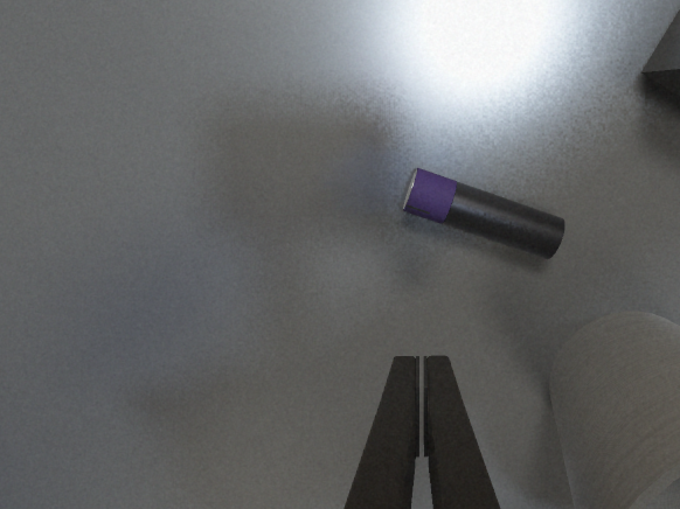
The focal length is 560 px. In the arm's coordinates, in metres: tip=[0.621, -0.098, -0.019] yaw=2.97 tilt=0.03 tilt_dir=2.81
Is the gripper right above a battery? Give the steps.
Battery: at (484, 214)
Where the gripper would land: (416, 312)
Error right in the picture ≈ 0.021 m
Error up in the picture ≈ 0.037 m
Picture right, in the arm's axes = (cos(yaw), sin(yaw)) = (cos(2.97), sin(2.97)) = (-0.985, 0.171)
Picture up, in the arm's axes = (-sin(yaw), cos(yaw)) = (-0.171, -0.985)
Move = error right * picture right + error up * picture up = 0.021 * (-0.985, 0.171) + 0.037 * (-0.171, -0.985) = (-0.027, -0.033) m
Target = tip + move = (0.621, -0.098) + (-0.027, -0.033) = (0.594, -0.131) m
Length of the move = sqrt((-0.027)^2 + (-0.033)^2) = 0.043 m
Lined up (within 0.02 m)? 0.043 >= 0.02, so no
